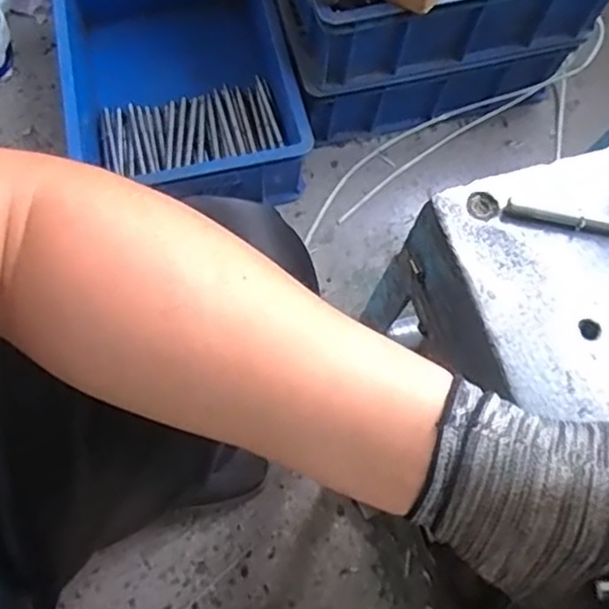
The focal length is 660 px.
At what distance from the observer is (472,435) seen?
0.288 m

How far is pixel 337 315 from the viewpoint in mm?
326

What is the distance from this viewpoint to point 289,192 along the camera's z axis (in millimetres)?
919

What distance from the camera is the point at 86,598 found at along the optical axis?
792 millimetres

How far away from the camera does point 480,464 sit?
11.20 inches

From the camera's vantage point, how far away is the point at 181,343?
306 mm

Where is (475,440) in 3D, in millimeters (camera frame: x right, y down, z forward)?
(68, 52, 287)

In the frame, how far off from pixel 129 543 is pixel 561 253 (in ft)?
1.961

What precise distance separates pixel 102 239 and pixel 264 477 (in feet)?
1.769

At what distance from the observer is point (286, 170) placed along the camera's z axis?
0.918 meters

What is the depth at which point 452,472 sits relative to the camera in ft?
0.950

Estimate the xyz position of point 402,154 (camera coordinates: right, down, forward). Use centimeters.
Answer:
(14.2, -22.2, 95.1)

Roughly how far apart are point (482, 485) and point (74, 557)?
0.313 m

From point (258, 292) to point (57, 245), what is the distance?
0.097 meters

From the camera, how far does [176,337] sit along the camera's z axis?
0.306m

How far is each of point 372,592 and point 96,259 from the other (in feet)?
2.051

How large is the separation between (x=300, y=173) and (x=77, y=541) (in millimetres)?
586

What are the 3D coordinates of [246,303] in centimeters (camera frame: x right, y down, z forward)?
(-2.8, -0.2, 31.0)
